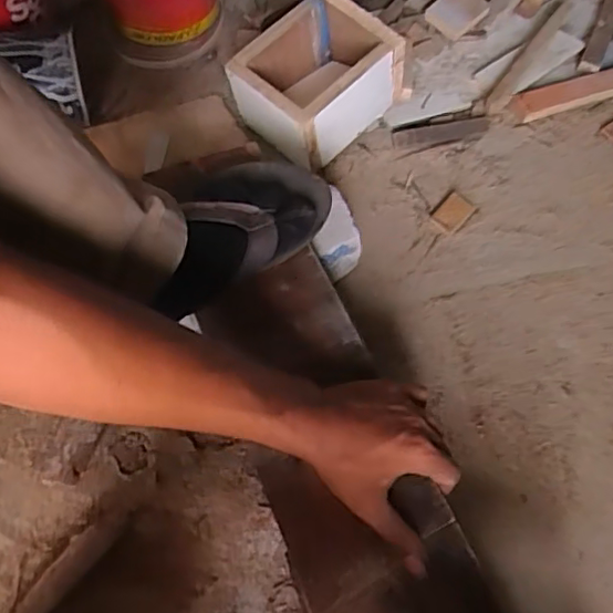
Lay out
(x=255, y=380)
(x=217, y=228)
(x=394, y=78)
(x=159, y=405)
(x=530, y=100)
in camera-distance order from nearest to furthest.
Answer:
(x=159, y=405)
(x=255, y=380)
(x=217, y=228)
(x=394, y=78)
(x=530, y=100)

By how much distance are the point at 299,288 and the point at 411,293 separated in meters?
0.156

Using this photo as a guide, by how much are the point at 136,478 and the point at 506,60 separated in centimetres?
68.4

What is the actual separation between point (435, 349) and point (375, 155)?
265 millimetres

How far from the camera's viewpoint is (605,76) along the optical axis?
2.722 ft

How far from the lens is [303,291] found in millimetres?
566

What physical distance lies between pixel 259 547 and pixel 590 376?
0.352 m

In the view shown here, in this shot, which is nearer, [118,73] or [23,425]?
[23,425]

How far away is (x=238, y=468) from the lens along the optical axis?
0.576m

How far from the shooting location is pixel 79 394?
339 millimetres

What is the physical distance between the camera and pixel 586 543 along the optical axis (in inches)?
21.75

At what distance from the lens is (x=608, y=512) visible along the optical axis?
567 millimetres

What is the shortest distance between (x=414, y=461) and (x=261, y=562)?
17.0cm

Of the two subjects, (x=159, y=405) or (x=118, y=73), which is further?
(x=118, y=73)

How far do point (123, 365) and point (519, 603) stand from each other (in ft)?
1.306

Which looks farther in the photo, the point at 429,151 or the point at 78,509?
the point at 429,151

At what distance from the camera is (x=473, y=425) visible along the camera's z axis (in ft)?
1.979

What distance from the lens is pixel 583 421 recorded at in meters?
0.602

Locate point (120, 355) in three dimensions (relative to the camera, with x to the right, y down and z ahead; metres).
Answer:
(-0.095, 0.025, 0.339)

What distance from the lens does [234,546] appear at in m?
0.549

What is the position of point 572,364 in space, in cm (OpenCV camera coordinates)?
(26.6, 5.8, 62.9)

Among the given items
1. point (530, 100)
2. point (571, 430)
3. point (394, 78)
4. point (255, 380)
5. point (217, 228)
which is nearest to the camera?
point (255, 380)

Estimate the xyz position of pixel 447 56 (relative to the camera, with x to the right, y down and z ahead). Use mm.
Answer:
(191, -339, 842)
